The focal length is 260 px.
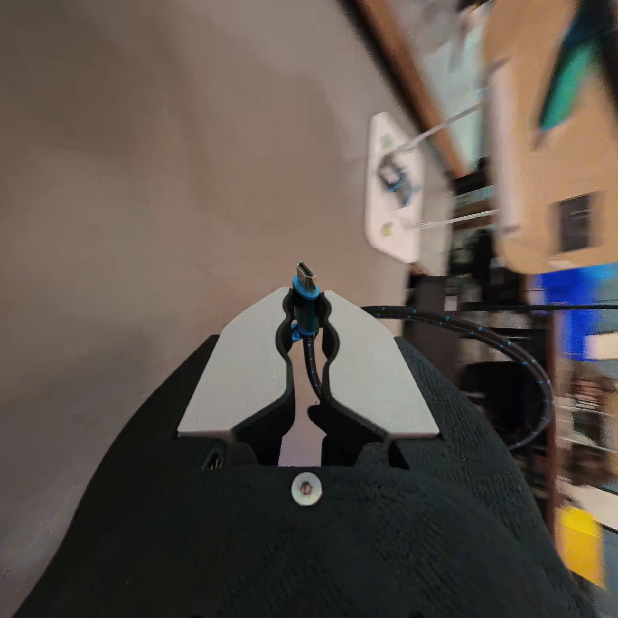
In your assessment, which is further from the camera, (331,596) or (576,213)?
(576,213)

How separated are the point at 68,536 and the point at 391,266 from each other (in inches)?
18.46

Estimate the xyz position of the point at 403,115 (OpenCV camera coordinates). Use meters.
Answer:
(0.179, -0.368, 0.493)

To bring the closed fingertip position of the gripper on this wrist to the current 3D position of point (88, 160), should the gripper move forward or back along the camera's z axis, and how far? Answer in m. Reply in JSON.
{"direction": "forward", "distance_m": 0.035}

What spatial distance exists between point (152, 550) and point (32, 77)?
10.39 inches

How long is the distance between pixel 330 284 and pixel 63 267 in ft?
0.857

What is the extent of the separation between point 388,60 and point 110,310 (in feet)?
1.925

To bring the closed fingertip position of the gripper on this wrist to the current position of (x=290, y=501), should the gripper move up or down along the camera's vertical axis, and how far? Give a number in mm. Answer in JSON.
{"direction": "down", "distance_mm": 44}

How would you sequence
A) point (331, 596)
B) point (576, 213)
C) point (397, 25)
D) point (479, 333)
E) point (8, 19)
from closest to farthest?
point (331, 596), point (479, 333), point (8, 19), point (576, 213), point (397, 25)

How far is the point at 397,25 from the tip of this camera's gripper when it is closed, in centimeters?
50.0

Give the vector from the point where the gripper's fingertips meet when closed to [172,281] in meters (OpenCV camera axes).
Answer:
(-0.113, -0.014, 0.070)

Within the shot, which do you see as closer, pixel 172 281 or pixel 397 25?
pixel 172 281

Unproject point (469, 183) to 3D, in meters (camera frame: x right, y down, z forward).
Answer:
(0.410, -0.321, 0.664)

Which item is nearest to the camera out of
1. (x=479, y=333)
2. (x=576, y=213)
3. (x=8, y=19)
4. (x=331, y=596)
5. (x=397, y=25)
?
(x=331, y=596)

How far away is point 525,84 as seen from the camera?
12.04 inches

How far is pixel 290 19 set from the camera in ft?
1.002

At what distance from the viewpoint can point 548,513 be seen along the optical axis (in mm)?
1151

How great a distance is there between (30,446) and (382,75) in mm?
634

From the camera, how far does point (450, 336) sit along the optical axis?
53.3 centimetres

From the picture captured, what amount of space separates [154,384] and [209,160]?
200 millimetres

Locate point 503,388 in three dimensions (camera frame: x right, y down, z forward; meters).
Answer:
(1.102, 0.448, 1.471)

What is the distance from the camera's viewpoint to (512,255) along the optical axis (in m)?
0.374

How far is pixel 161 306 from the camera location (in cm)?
20.9

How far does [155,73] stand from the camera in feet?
0.685

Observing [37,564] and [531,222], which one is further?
[531,222]

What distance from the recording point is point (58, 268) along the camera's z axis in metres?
0.168

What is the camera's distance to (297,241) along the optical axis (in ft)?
1.014
